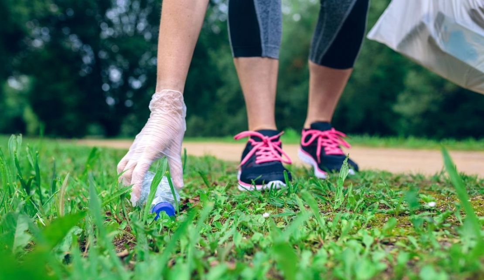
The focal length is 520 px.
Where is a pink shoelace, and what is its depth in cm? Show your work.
Location: (264, 148)
Endpoints: (233, 137), (291, 161)
Size in pixels = sqrt((291 - 233)^2 + (161 - 137)^2) = 63 px
Physical size: about 11.5 cm
Depth = focal length * physical size / size in pixels = 520 * 11.5 / 63 = 94.9 cm
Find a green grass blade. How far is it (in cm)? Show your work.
Location: (155, 186)
Endpoints: (143, 222), (165, 157)
Size in pixels = sqrt((165 - 143)^2 + (222 - 157)^2) = 69 px
Physical size: about 9.0 cm
Depth = focal length * physical size / size in pixels = 520 * 9.0 / 69 = 67.8 cm
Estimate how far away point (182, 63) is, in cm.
82.4
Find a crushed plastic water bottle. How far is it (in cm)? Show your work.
Location: (159, 196)
Endpoints: (144, 175), (174, 215)
Size in pixels = sqrt((174 - 144)^2 + (215 - 175)^2) = 50 px
Physical size: about 7.1 cm
Depth = focal length * physical size / size in pixels = 520 * 7.1 / 50 = 73.8 cm
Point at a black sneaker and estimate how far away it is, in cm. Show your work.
Location: (324, 149)
Endpoints: (307, 129), (350, 174)
Size in pixels = sqrt((350 - 307)^2 + (174 - 129)^2) = 62 px
Physical size: about 13.2 cm
Depth = focal length * physical size / size in pixels = 520 * 13.2 / 62 = 110.7 cm
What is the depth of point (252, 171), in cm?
91.5
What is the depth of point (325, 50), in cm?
112.9
